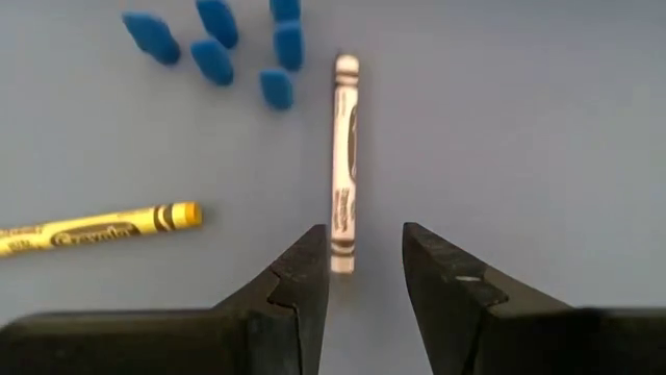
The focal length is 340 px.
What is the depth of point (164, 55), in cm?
11.9
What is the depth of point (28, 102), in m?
0.12
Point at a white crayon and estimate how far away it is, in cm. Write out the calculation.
Position in the image: (344, 156)
Opposite edges: (341, 273), (347, 54)
Size in the image = sqrt((347 - 341)**2 + (273 - 54)**2) = 219 px
Physical size ~ 7.8 cm
Depth = focal length * physical size / size in the image = 340 * 7.8 / 219 = 12.1 cm
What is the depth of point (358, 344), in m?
0.12
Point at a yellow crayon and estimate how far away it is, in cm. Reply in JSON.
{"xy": [99, 228], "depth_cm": 11.4}
